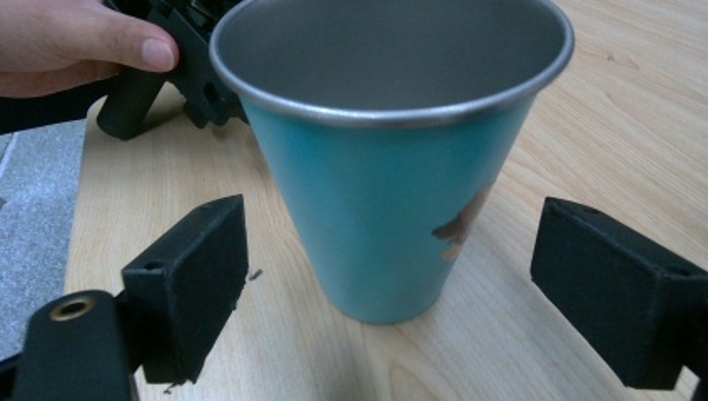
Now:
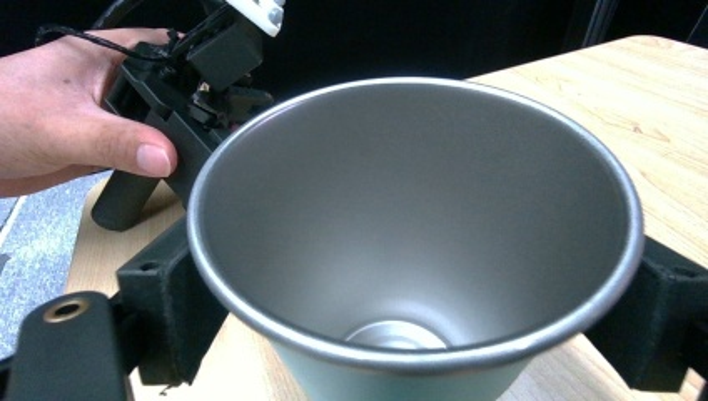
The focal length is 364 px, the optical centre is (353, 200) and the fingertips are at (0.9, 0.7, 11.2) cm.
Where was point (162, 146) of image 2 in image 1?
[165, 40]
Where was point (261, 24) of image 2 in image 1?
out of view
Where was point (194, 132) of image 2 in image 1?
[194, 29]
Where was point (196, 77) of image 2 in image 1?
out of view
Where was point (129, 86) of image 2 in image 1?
out of view
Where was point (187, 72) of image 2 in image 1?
out of view
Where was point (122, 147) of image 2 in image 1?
[128, 41]
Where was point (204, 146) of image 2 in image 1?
[202, 45]
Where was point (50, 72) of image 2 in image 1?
out of view
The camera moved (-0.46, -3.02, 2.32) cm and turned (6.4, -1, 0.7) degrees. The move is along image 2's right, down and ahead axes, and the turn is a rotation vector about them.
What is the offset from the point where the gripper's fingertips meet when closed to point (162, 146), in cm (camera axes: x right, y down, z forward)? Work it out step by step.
Same point in image 1: (165, 40)
Lens distortion: small
With the camera's turn undone = (165, 40) rotated by (-6.4, 1, -0.7) degrees = (179, 90)
Disparity in y = 90 − 146 = -56 px
Pixels from centre = 90 − 200 = -110 px
Depth = (focal length × move down − pixels from centre × move ahead) / disparity = (364 × (-3.02) − (-110) × 2.32) / (-56) = (-1099.28 − (-255.2)) / (-56) = -844.08 / (-56) = 15.1 cm
Right of the camera = (x − centre x) × depth / focal length = (162 − 353) × 15.1 / 364 = -7.9 cm
Down from the camera = (y − centre y) × depth / focal length = (146 − 200) × 15.1 / 364 = -2.2 cm
From the fingertips = (right, down, depth) − fingertips = (-7.9, -2.2, 15.1) − (0.9, 0.7, 11.2) = (-8.8, -2.9, 3.9) cm
Between the fingers? no
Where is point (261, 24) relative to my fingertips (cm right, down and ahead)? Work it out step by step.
Same point in image 1: out of view, so can't triangulate
Estimated depth ≈ 15.5 cm
Right of the camera = (x − centre x) × depth / focal length = (261 − 353) × 15.5 / 364 = -3.9 cm
Down from the camera = (y − centre y) × depth / focal length = (24 − 200) × 15.5 / 364 = -7.5 cm
From the fingertips = (right, down, depth) − fingertips = (-3.9, -7.5, 15.5) − (0.9, 0.7, 11.2) = (-4.8, -8.2, 4.3) cm
Between the fingers? no
